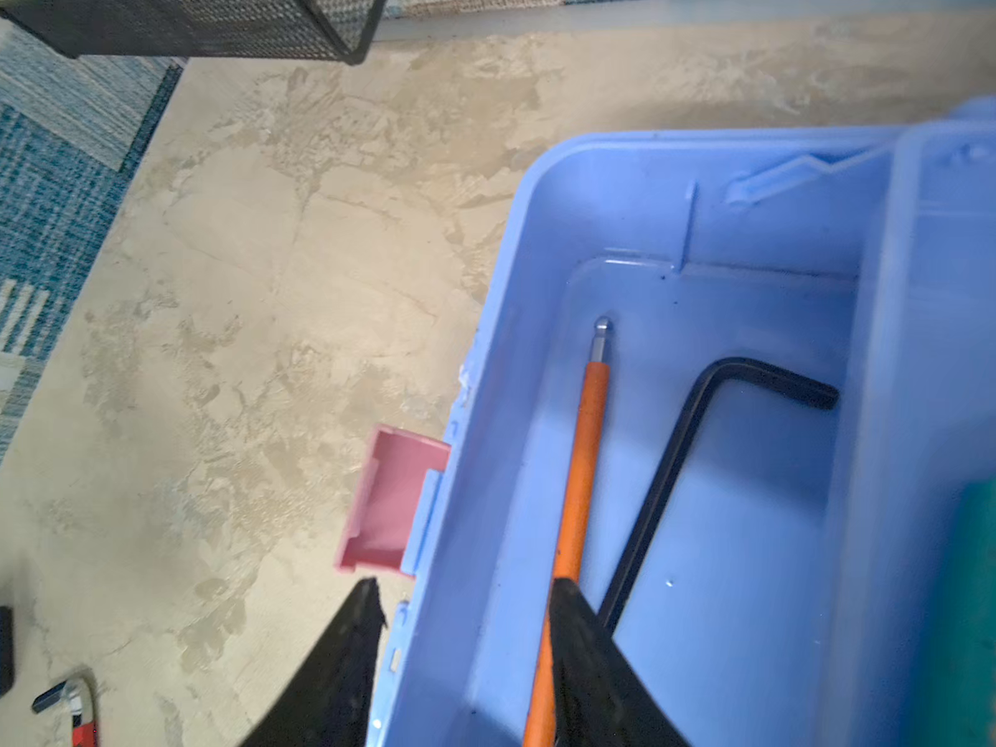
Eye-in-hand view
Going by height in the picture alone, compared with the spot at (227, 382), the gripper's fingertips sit lower.
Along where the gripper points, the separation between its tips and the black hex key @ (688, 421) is 0.08 meters.
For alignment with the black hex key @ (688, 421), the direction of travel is right.
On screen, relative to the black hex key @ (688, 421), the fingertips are lower.
